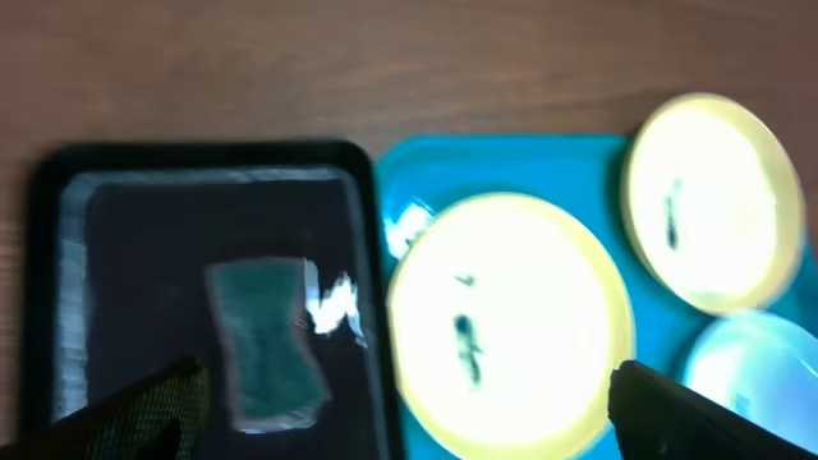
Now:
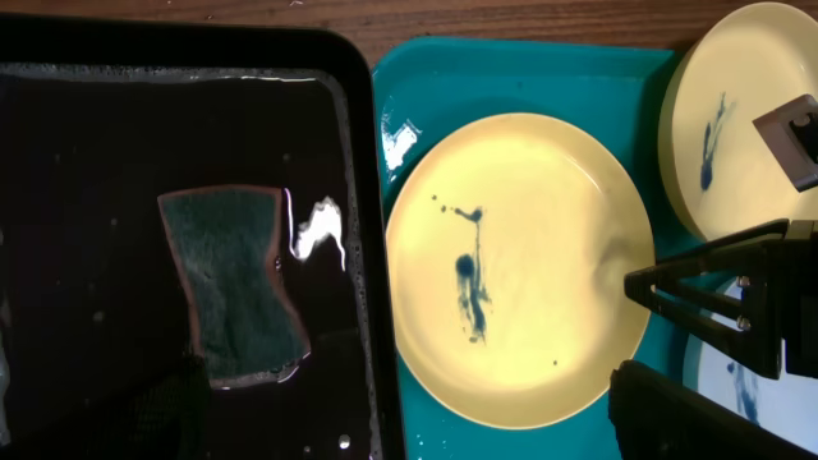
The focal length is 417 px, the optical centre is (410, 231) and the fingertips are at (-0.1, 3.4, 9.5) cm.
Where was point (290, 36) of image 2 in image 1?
[315, 146]
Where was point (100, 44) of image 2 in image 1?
[178, 158]
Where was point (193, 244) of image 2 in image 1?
[236, 304]
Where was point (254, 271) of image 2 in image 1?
[283, 327]
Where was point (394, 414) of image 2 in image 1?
[397, 448]
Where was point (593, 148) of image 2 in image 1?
[565, 220]
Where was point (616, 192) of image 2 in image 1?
[591, 255]
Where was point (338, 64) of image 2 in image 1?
[350, 163]
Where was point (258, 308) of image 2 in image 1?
[286, 358]
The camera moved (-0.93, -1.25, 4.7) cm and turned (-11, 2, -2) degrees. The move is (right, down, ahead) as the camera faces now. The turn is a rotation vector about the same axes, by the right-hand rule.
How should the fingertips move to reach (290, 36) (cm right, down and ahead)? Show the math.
Match in image 1: (315, 146)
Lens distortion: small, but the point shifts too little to triangulate reliably
Depth by eye ≈ 19.0 cm
Right of the camera = (x - centre x) × depth / focal length = (290 - 410) × 19.0 / 417 = -5.5 cm
Down from the camera = (y - centre y) × depth / focal length = (36 - 231) × 19.0 / 417 = -8.9 cm
Offset = (right, down, depth) - fingertips = (-5.5, -8.9, 19.0) - (-0.1, 3.4, 9.5) = (-5.4, -12.3, 9.5) cm
Would the fingertips close on that exact spot? no
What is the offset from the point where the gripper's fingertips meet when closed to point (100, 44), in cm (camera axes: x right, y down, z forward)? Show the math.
Match in image 1: (178, 158)
Lens distortion: small
Without the rotation = (178, 158) rotated by (11, -2, 2) degrees = (149, 60)
Parallax in x = 149 - 100 = 49 px
Pixels from centre = 149 - 410 = -261 px
Depth = (focal length × move right - pixels from centre × move ahead) / parallax = (417 × (-0.93) - (-261) × 4.7) / 49 = (-387.81 - (-1226.7)) / 49 = 838.89 / 49 = 17.1 cm
Right of the camera ≈ -12.9 cm
Down from the camera ≈ -7.8 cm
Offset = (right, down, depth) - fingertips = (-12.9, -7.8, 17.1) - (-0.1, 3.4, 9.5) = (-12.8, -11.2, 7.6) cm
Would the fingertips close on that exact spot? no
